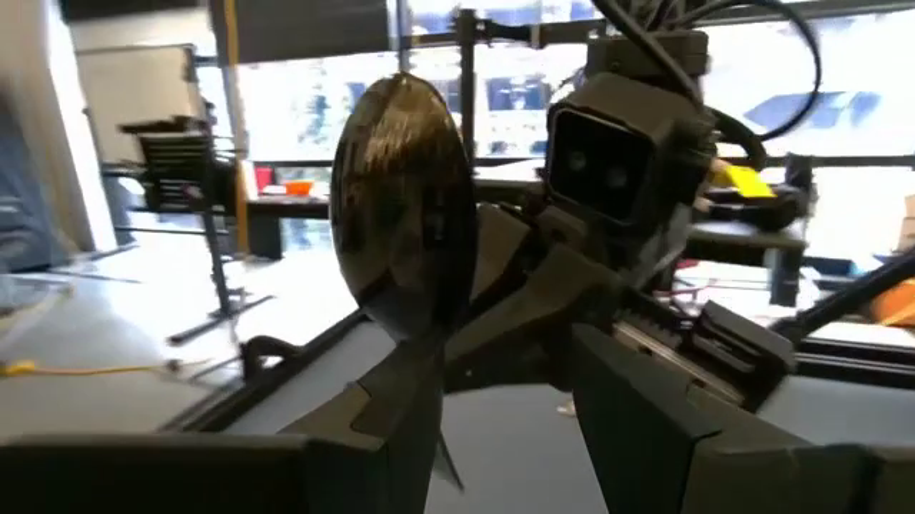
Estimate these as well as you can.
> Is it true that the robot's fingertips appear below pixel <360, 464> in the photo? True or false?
False.
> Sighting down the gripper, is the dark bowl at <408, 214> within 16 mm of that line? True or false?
False.
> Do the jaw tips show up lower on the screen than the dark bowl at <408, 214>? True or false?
True.
